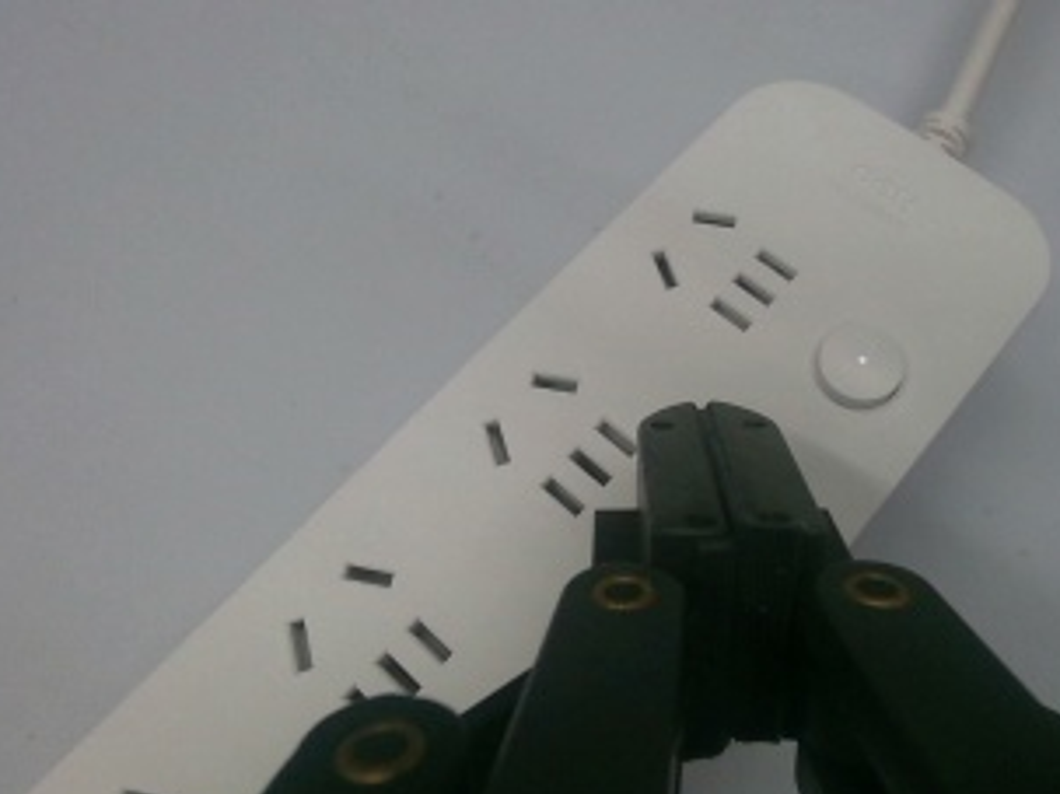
**Turn the picture a quarter turn counterclockwise: would the strip be below or above the round button at (858, 365)? Return JSON.**
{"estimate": "below"}

**Keeping the strip visible while masking the round button at (858, 365), from which side of the image should a card slide in: right or left? Return JSON.**
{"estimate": "right"}

